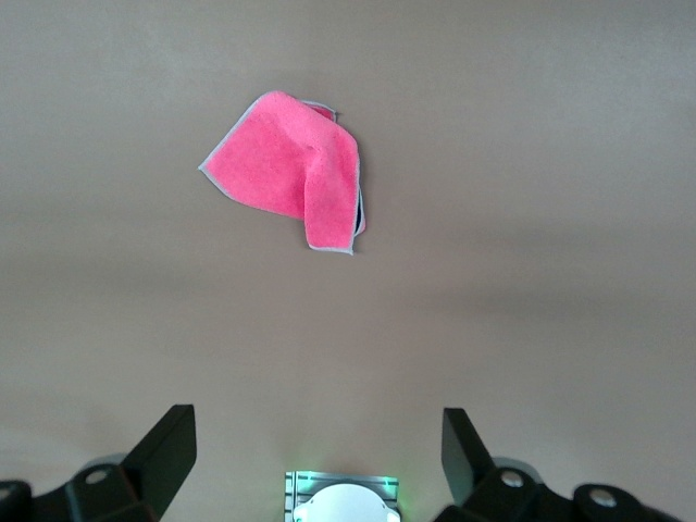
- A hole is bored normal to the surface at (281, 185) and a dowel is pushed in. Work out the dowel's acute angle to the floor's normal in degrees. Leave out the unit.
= 1
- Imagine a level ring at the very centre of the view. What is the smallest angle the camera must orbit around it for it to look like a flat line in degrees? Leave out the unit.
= 72
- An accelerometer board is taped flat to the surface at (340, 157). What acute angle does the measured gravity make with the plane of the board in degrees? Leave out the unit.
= 49
